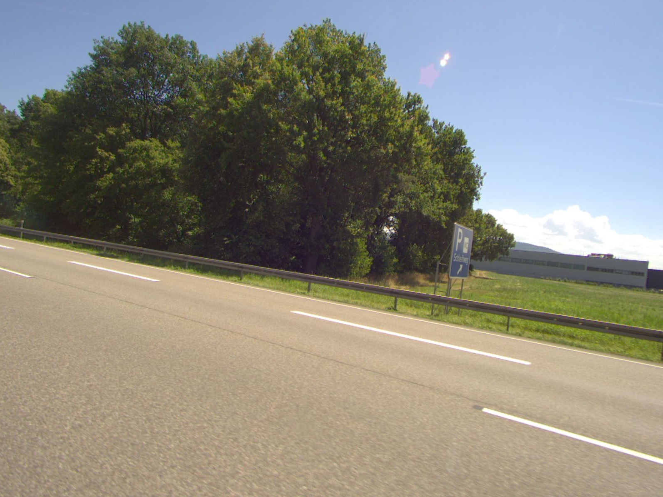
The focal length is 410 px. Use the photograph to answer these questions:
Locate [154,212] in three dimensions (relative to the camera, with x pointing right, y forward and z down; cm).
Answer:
(-1440, 3385, -282)

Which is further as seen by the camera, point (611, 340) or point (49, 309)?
point (611, 340)

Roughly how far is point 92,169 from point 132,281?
2718 cm

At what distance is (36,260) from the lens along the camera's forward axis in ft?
54.4

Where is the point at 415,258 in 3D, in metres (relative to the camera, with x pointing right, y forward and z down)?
(10.81, 52.53, 1.25)

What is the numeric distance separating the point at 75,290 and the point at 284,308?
514 centimetres

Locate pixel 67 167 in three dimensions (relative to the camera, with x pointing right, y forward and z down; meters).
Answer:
(-22.44, 35.46, -6.58)

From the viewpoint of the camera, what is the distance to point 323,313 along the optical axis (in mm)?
11704

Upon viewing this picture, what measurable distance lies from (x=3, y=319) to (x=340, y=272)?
975 inches

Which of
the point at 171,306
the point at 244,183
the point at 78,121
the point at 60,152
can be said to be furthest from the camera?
the point at 78,121

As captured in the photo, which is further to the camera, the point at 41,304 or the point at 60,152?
the point at 60,152

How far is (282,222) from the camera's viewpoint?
93.0 feet

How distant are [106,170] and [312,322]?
3330 cm

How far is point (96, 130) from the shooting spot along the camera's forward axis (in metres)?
38.5

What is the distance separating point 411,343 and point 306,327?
2264 mm

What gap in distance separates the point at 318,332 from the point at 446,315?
30.3 ft

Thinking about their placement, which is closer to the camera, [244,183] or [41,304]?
[41,304]

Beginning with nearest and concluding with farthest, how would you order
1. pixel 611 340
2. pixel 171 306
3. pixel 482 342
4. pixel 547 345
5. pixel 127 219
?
pixel 171 306
pixel 482 342
pixel 547 345
pixel 611 340
pixel 127 219

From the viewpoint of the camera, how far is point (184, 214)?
3763cm

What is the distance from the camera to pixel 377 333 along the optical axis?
938 cm

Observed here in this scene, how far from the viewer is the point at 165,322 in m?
7.54

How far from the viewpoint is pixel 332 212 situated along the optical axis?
3225cm

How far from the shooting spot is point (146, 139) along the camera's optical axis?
39.9 meters
